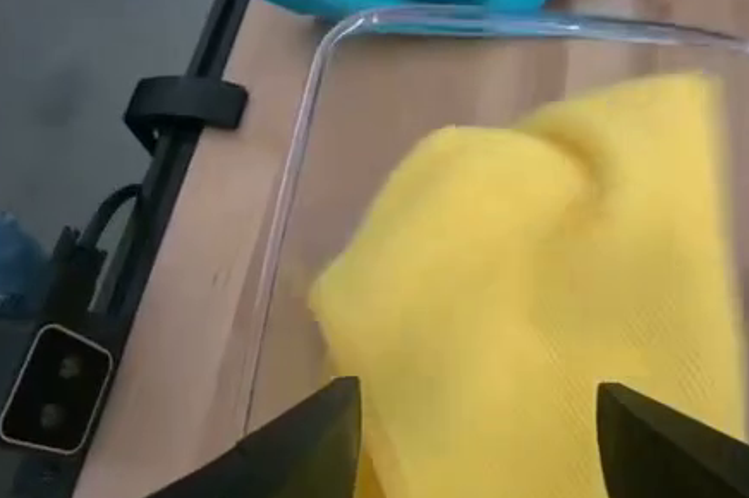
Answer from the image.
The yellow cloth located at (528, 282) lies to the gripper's right.
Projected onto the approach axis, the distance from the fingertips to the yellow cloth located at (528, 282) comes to 6.4cm.
